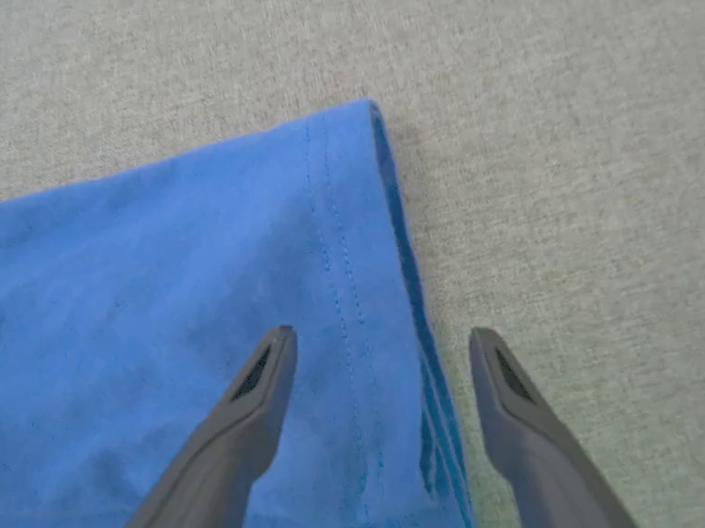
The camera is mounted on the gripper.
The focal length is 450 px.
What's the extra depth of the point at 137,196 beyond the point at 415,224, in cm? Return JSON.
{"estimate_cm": 3.0}
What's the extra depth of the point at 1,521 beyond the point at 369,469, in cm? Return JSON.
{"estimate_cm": 2.2}
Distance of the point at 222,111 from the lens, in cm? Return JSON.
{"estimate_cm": 16.6}
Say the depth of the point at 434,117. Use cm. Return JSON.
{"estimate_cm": 14.8}
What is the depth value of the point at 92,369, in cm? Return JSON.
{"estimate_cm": 15.0}
